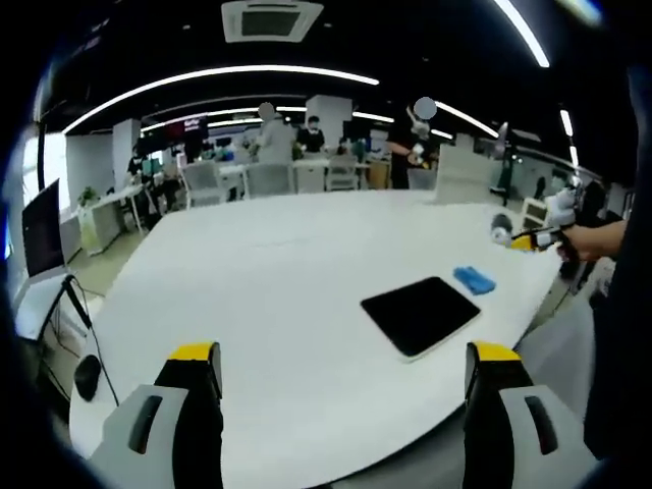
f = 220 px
| sensor-to-point at (288, 285) distance | 46.4 cm |
| the blue cleaning cloth at pixel (473, 279) range from camera | 48.1 cm |
| the point at (367, 296) camera depth | 44.3 cm |
| camera depth of the large white table at pixel (266, 276) | 48.7 cm |
| point-to-point distance the point at (367, 296)–the large white table at pixel (266, 276) | 23.7 cm |
| camera depth of the point at (480, 212) | 116.4 cm |
